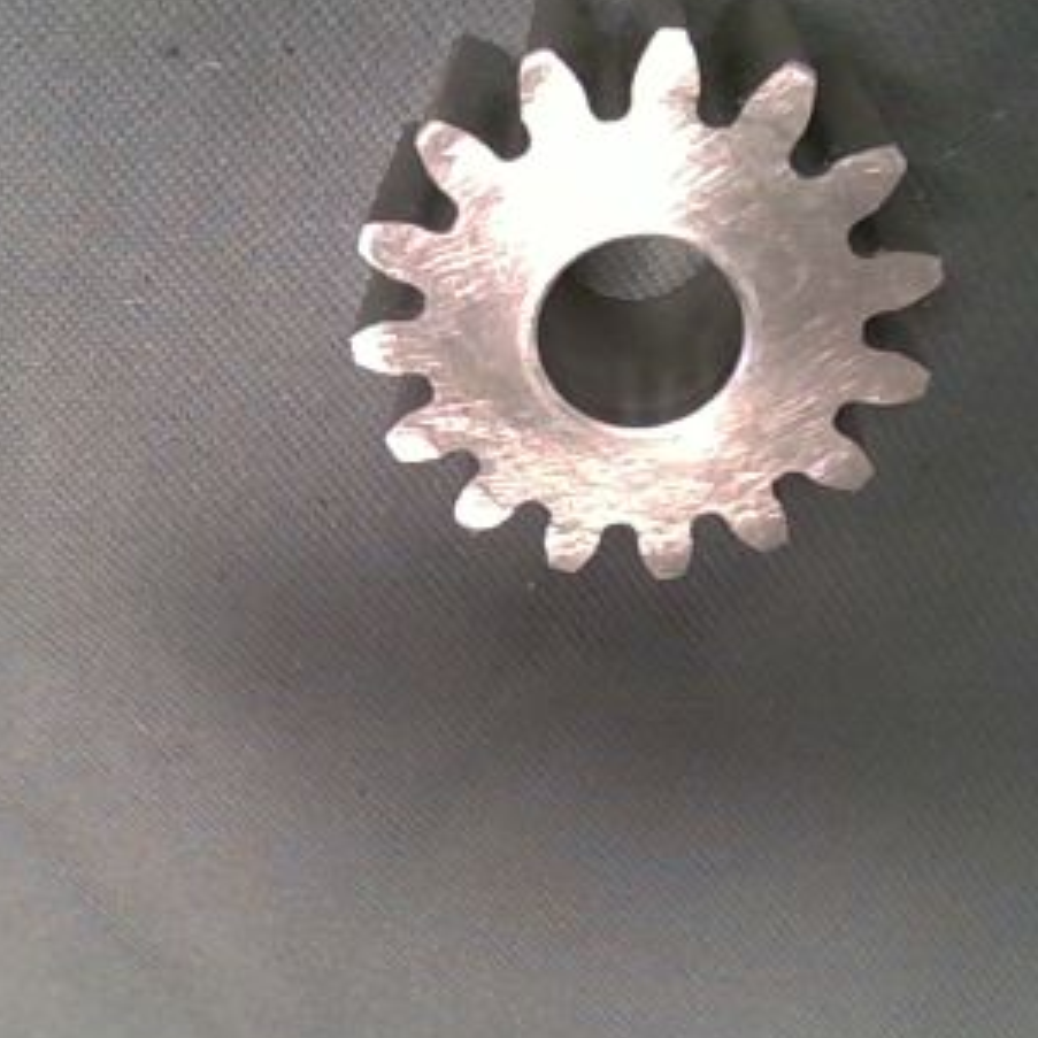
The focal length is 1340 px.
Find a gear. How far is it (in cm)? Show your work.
Location: (639, 412)
Opposite edges: (458, 124), (864, 482)
Apparent size = √((864 - 458)² + (482 - 124)²) = 541 px
True size ≈ 4.1 cm
Distance = focal length · true size / apparent size = 1340 · 4.1 / 541 = 10.2 cm
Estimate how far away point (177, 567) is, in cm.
14.1
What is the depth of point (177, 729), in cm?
15.4
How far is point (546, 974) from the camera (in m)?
0.173
